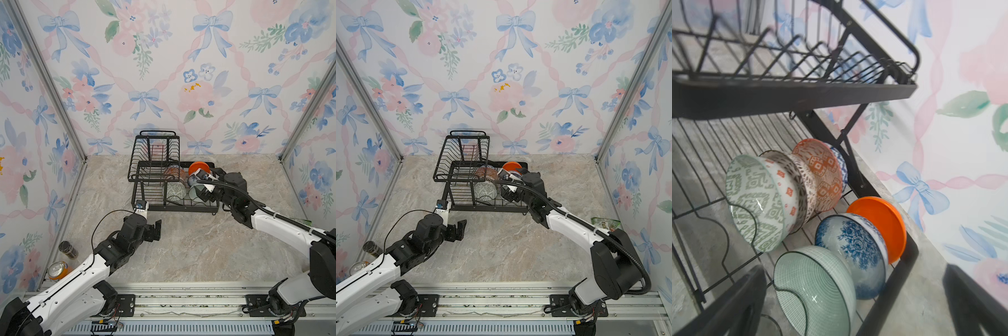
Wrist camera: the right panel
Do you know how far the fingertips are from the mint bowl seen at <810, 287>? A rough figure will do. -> Around 20 cm, I'd say.
